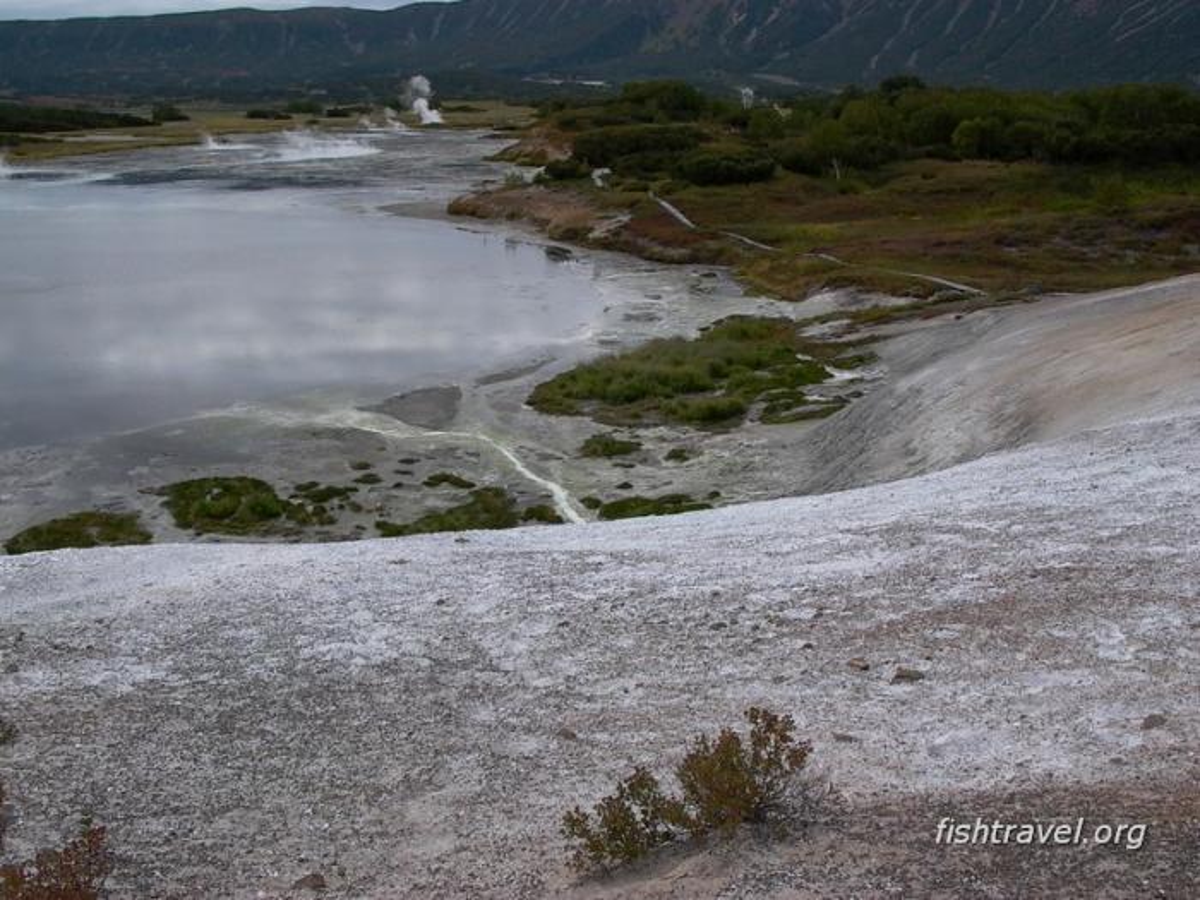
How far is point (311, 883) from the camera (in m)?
7.85
